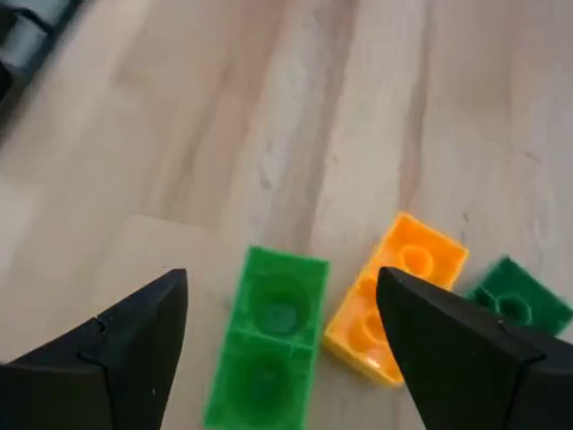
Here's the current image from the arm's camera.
Is the orange building brick located at (x=416, y=250) further left than the gripper is? Yes or no?
=> No.
How big a vertical shift, in the tool frame, aims the gripper at the small green plastic building brick located at (x=262, y=382)? In cm, please. Count up as positive.
=> -4.2
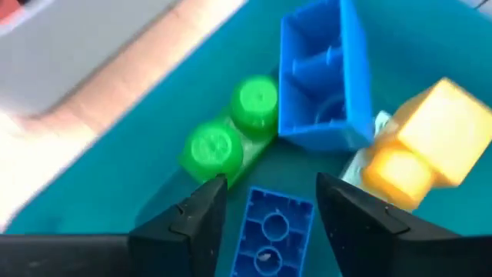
Is the bin located at (x=429, y=35) further left than the gripper is? Yes or no?
=> No.
How big a vertical shift, in the tool frame, aims the gripper at the bin located at (x=429, y=35)? In cm, please. Positive means up.
=> 6.2
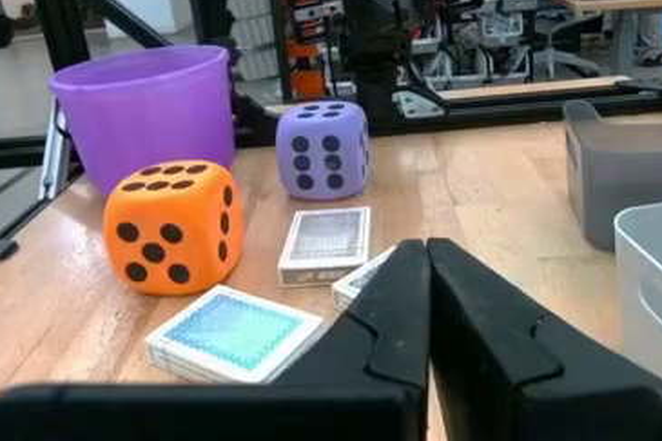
Is the grey bin located at (x=639, y=164) further left than the gripper is? Yes or no?
=> No.
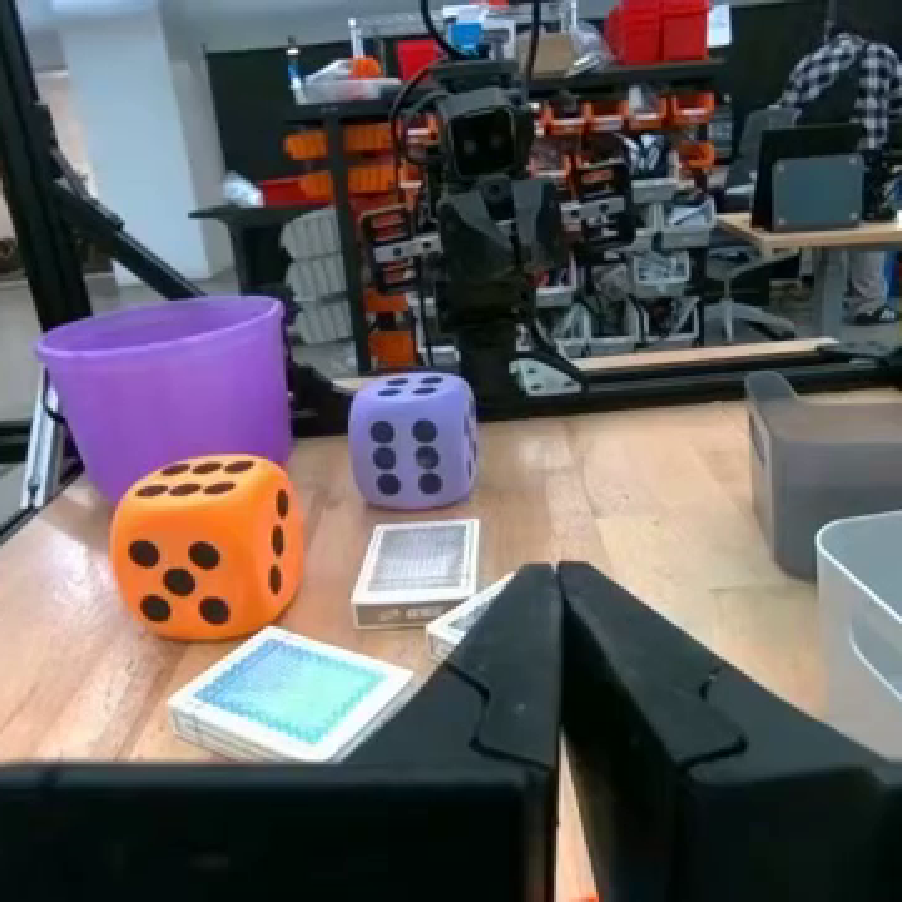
Is the grey bin located at (x=883, y=454) further left than the gripper is? Yes or no?
=> No.
